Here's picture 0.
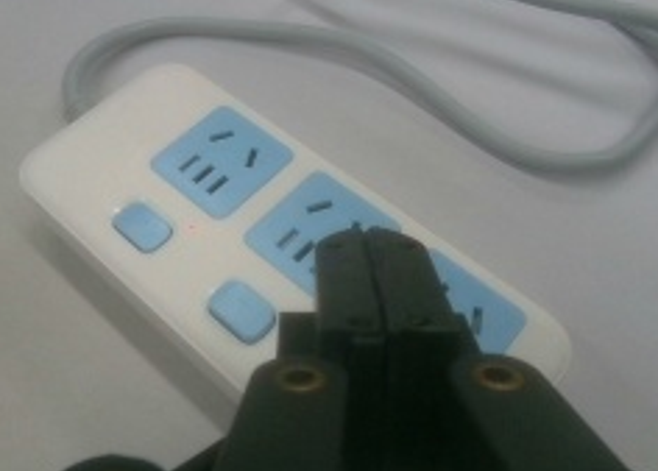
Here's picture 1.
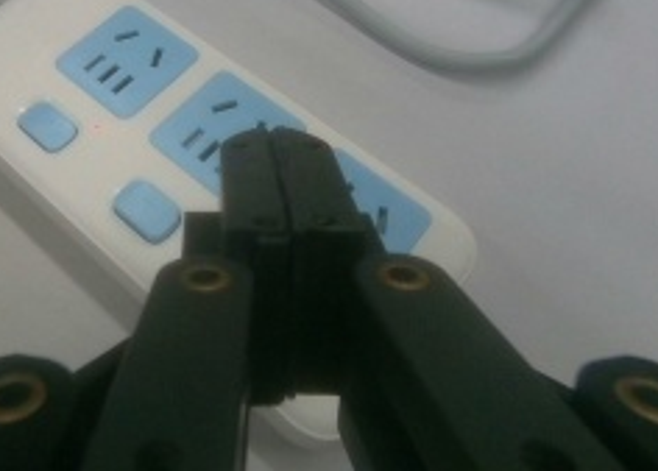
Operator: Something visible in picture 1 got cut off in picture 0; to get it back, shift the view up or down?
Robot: down
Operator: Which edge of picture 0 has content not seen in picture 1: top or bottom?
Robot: top
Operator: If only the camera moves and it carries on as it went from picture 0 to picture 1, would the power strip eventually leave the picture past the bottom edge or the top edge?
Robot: the top edge
